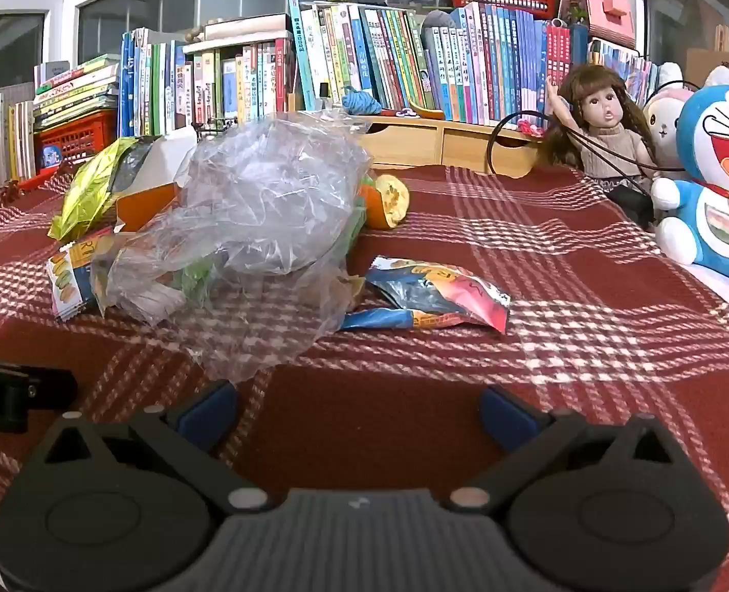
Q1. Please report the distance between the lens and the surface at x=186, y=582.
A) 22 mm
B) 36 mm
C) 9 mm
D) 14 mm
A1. B) 36 mm

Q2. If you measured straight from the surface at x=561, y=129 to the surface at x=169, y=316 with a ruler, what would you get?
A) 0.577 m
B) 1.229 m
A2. A) 0.577 m

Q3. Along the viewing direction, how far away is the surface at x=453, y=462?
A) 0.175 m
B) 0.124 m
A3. B) 0.124 m

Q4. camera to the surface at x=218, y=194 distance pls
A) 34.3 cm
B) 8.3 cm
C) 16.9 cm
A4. C) 16.9 cm

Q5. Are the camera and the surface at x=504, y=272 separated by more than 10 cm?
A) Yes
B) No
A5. A) Yes

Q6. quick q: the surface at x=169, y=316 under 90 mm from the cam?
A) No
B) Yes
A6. A) No

